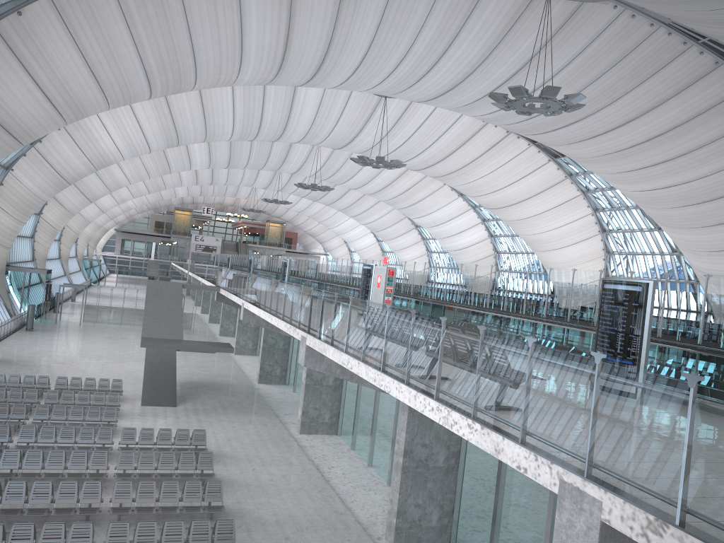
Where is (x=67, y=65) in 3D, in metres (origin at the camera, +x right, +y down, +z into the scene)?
(-11.81, -8.27, 25.15)

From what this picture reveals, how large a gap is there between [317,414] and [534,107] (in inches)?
617

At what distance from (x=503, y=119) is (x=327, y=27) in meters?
14.4

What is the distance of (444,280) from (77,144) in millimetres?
30906

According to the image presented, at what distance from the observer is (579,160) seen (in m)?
41.9

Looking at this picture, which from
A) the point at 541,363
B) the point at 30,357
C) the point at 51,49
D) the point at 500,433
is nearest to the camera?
the point at 541,363

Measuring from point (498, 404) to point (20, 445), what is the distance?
54.8 ft

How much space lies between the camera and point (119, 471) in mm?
18151

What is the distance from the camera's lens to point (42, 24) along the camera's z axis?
23139mm

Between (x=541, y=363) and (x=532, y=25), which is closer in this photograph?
(x=541, y=363)

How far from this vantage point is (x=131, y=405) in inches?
1024

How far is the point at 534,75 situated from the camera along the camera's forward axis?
3188 centimetres

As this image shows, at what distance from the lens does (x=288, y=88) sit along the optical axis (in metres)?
43.2

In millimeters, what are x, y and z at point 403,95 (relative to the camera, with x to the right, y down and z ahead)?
(2403, -10207, 36427)

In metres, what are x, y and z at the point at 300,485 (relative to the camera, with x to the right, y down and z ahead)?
(-1.85, 6.38, 18.71)

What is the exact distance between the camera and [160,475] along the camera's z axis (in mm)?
17120

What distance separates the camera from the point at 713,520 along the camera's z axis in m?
4.06

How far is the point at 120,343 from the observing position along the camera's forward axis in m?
42.5

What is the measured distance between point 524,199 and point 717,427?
51934mm

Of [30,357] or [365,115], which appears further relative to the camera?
[365,115]

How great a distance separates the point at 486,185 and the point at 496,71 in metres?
23.1

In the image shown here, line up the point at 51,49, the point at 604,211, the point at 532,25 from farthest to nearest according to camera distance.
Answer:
1. the point at 604,211
2. the point at 532,25
3. the point at 51,49
